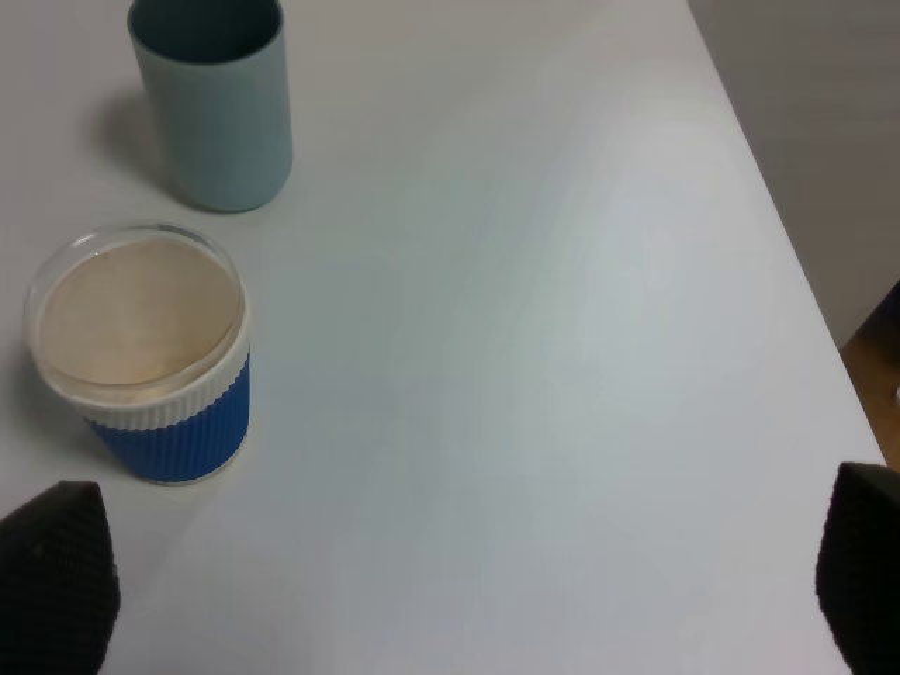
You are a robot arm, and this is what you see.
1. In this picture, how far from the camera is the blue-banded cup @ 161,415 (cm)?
29.2
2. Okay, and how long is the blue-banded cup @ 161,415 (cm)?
9.9
